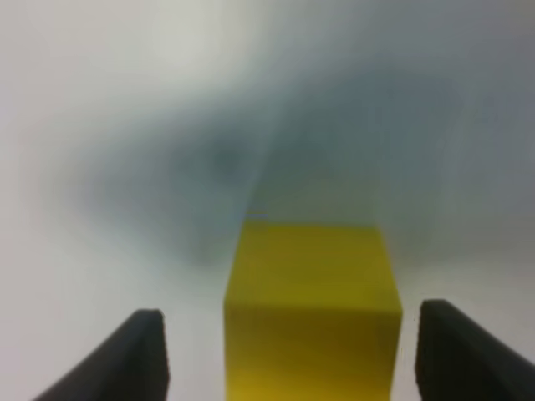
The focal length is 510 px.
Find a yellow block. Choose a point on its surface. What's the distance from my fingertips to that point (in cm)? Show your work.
Where the fingertips would meet: pixel (279, 327), depth: about 12.0 cm
Yellow block: pixel (313, 308), depth: about 11.1 cm
Forward = object depth - fingertip depth = 11.1 - 12.0 = -0.9 cm
Right of the fingertips: about 0.7 cm
Down from the fingertips: about -0.6 cm
Total distance = sqrt(forward^2 + right^2 + down^2) = sqrt((-0.9)^2 + 0.7^2 + (-0.6)^2) = 1.3 cm
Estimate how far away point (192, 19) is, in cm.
12.7
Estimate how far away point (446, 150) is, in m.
0.138
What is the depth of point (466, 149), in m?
0.138
